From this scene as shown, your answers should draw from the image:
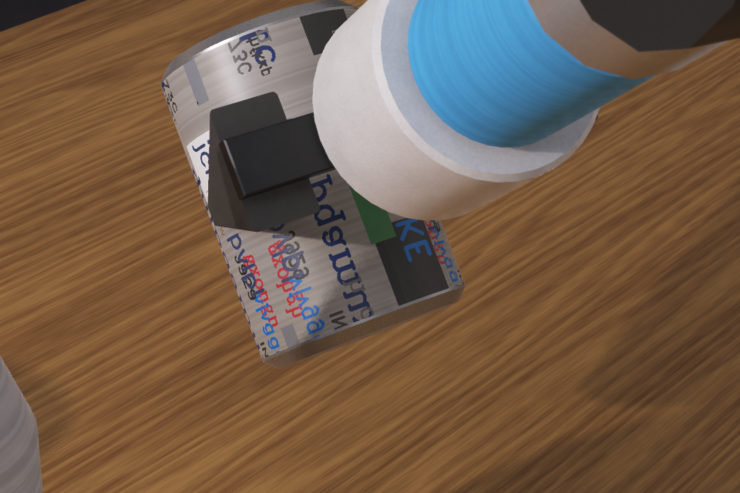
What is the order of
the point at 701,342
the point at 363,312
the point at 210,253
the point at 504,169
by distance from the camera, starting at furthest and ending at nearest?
the point at 210,253 → the point at 701,342 → the point at 363,312 → the point at 504,169

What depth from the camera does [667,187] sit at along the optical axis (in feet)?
2.904

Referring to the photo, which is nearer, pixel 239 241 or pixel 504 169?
pixel 504 169

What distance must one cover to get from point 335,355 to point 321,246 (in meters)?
0.197

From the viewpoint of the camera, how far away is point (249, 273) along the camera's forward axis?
1.865 feet

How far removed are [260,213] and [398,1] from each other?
77 millimetres

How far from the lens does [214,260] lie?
809 millimetres

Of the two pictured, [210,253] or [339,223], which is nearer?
[339,223]

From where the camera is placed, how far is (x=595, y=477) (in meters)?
0.680

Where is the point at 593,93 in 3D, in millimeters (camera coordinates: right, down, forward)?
(52, -35, 397)

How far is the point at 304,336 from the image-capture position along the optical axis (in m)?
0.558

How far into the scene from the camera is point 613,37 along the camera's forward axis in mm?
363

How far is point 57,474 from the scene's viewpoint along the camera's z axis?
0.669 meters

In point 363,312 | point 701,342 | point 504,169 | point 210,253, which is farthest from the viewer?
point 210,253

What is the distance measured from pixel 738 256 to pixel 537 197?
0.349 feet

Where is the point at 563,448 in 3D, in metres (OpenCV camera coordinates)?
(0.078, 0.082, 0.695)

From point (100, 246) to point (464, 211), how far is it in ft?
1.196

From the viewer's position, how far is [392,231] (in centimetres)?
56.0

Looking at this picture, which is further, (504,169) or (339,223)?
(339,223)

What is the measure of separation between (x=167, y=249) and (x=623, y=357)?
0.222 m

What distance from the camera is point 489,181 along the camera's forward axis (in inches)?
17.58

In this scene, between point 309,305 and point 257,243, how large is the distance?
0.090ft

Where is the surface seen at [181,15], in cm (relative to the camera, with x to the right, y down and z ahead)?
(-11.5, -14.1, 105.0)
